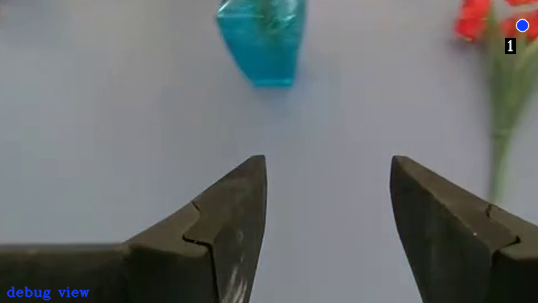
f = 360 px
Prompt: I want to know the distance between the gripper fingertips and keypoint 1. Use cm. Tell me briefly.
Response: Looks like 35.0 centimetres.

